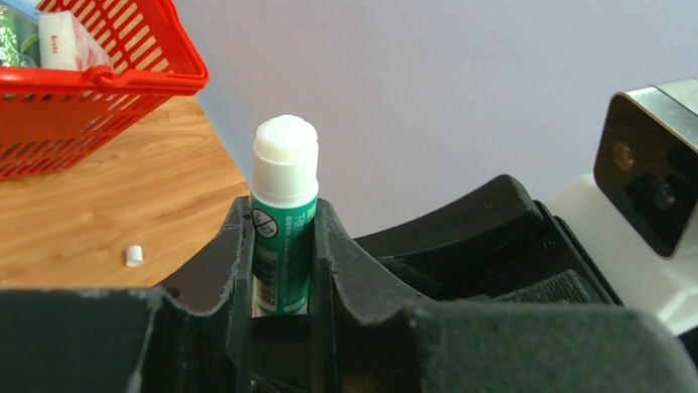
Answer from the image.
**Before I do anything, I need to know how wide the green glue stick is. Report lengths in mm.**
About 17 millimeters across.

**camera to the green glue stick distance pls
Report lengths in mm.**
Its depth is about 113 millimeters.

